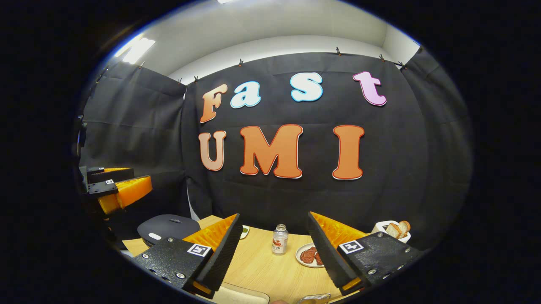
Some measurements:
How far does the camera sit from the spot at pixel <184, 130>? 100.5 cm
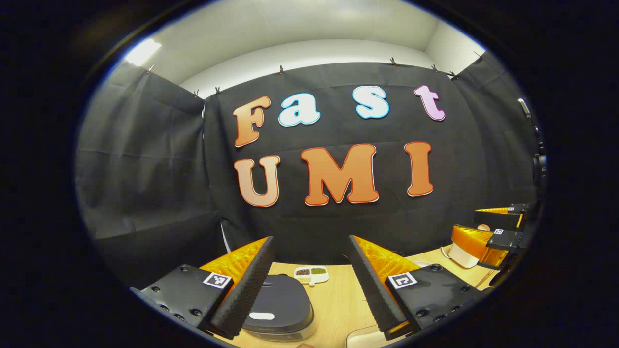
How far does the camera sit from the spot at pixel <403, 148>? 64.9 cm
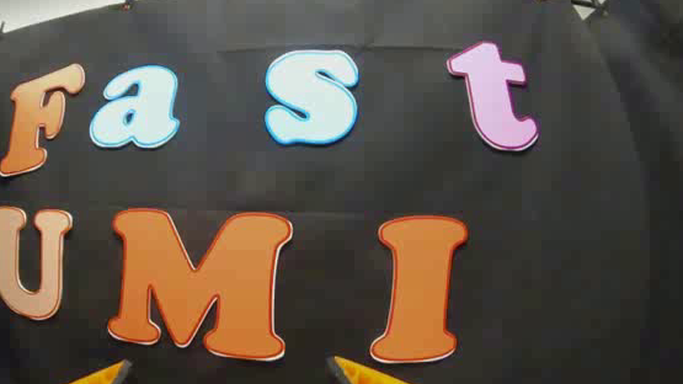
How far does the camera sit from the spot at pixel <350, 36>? 83.1 cm
